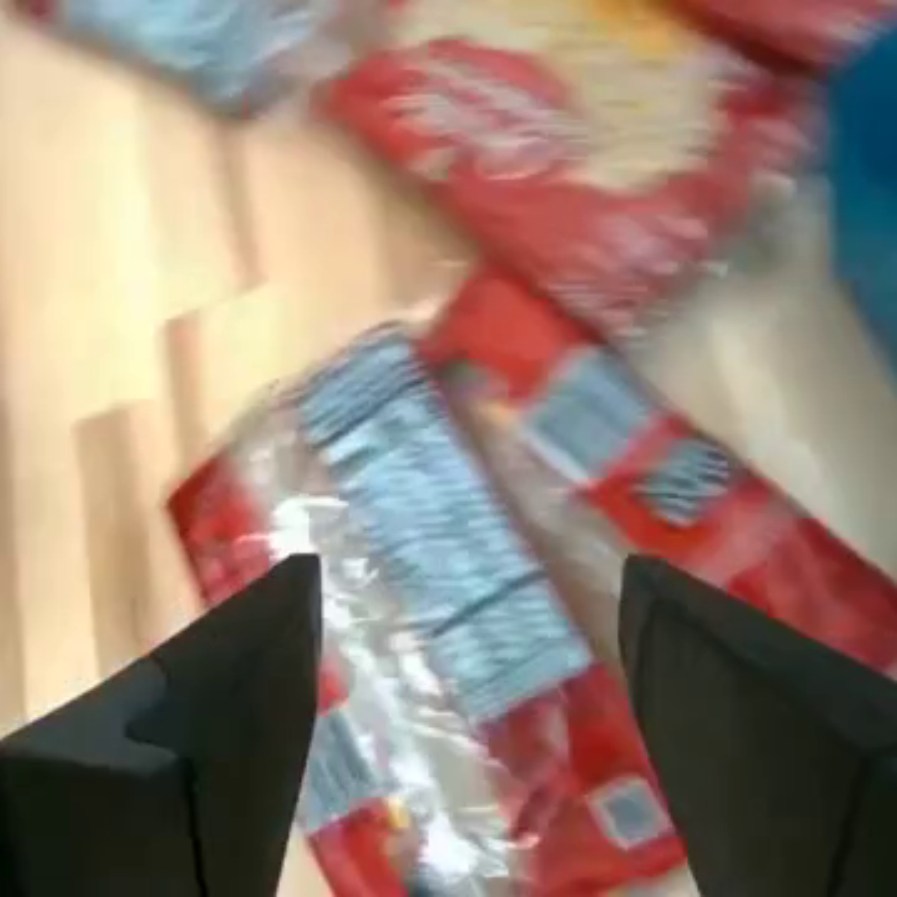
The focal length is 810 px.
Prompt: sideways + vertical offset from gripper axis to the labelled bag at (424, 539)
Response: left by 0.1 centimetres, down by 6.4 centimetres

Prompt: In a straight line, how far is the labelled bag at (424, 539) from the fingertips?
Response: roughly 15.5 centimetres

